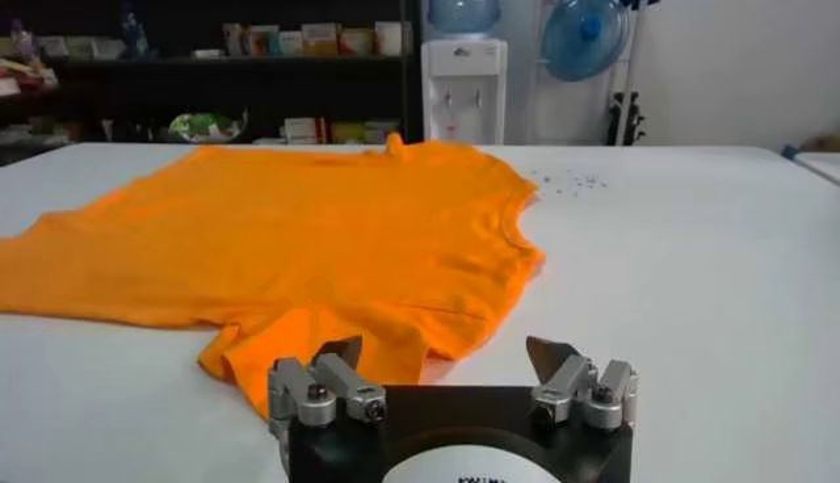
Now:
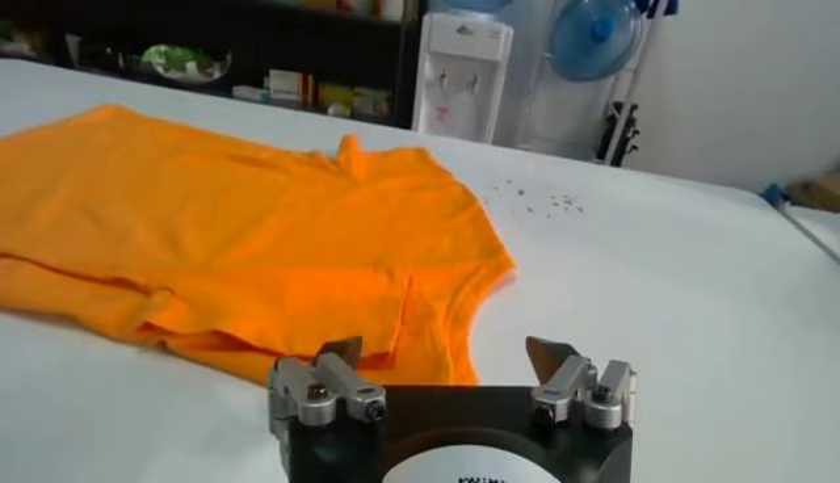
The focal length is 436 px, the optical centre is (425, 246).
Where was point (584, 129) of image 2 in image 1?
[589, 124]
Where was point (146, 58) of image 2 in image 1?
[172, 128]
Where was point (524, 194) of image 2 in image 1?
[549, 181]
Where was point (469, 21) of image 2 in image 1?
[464, 43]
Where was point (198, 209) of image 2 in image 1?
[275, 232]
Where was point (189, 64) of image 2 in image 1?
[211, 127]
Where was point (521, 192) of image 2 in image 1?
[547, 179]
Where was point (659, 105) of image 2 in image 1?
[659, 90]
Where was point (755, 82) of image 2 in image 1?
[749, 51]
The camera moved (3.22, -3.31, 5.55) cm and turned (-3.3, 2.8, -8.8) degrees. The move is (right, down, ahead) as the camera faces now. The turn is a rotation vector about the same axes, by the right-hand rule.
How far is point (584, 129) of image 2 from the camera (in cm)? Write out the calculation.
Same point in image 1: (589, 124)
Lens distortion: small
Without the rotation = (589, 124) rotated by (3.3, -2.8, 8.8) degrees = (586, 124)
Parallax in y = 124 - 129 = -5 px, too small to triangulate
Depth by eye ~ 180.7 cm
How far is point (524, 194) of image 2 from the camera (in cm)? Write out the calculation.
Same point in image 1: (549, 181)
Lens distortion: small
Without the rotation = (549, 181) rotated by (3.3, -2.8, 8.8) degrees = (538, 174)
Parallax in y = 174 - 194 = -20 px
Pixels from centre = 174 - 246 = -72 px
Depth = (focal length * move down - pixels from centre * move ahead) / parallax = (436 * (-3.31) - (-72) * 5.55) / (-20) = (-1443.16 - (-399.6)) / (-20) = -1043.56 / (-20) = 52.2 cm
